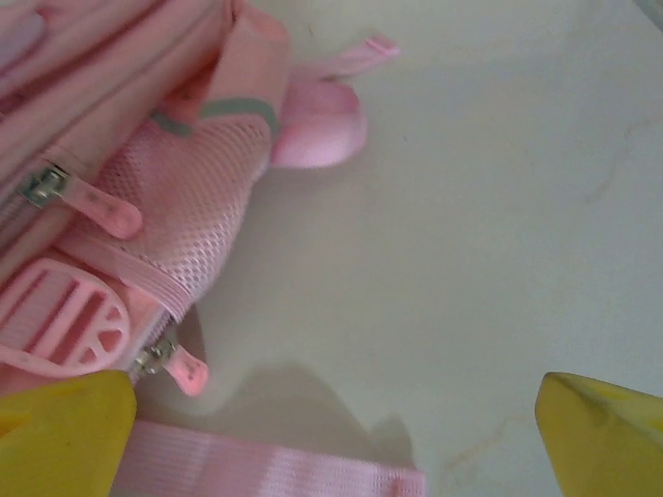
**Where in the image do you see a loose strap, and how far from the camera (in mm)?**
(270, 469), 153 mm

